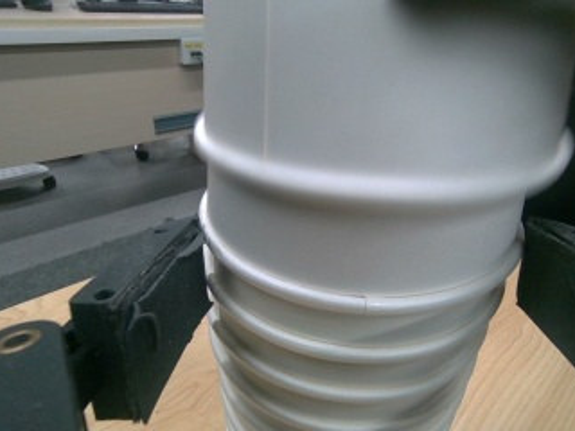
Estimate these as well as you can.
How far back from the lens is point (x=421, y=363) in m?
0.08

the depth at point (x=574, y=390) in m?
0.32

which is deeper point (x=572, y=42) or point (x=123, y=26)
point (x=123, y=26)

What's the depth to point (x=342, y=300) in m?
0.07

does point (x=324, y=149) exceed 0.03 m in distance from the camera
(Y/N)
Y

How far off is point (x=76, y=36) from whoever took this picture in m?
1.17

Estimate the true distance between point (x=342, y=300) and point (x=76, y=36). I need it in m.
1.37

